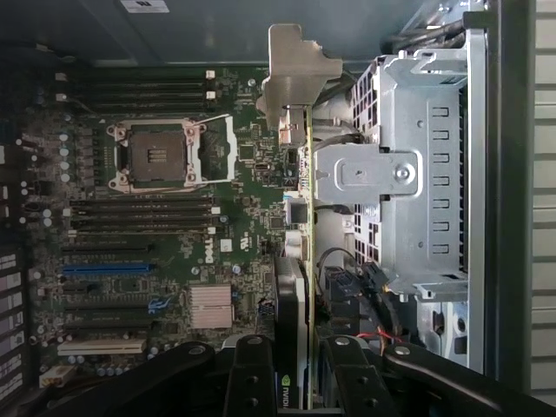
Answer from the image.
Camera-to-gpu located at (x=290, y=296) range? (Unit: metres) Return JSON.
{"result_m": 0.129}
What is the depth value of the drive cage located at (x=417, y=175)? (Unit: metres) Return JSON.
{"result_m": 0.282}
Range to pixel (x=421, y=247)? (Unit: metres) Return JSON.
{"result_m": 0.284}
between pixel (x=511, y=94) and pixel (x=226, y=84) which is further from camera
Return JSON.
{"result": "pixel (x=226, y=84)"}
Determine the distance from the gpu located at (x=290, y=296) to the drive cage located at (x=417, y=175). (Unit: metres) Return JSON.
{"result_m": 0.199}
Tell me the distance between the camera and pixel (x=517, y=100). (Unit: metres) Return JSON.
{"result_m": 0.212}
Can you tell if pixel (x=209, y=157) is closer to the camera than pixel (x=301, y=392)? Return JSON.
{"result": false}
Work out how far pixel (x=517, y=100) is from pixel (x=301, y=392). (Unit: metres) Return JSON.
{"result_m": 0.214}
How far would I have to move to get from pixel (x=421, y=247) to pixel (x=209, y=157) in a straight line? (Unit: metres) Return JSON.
{"result_m": 0.221}
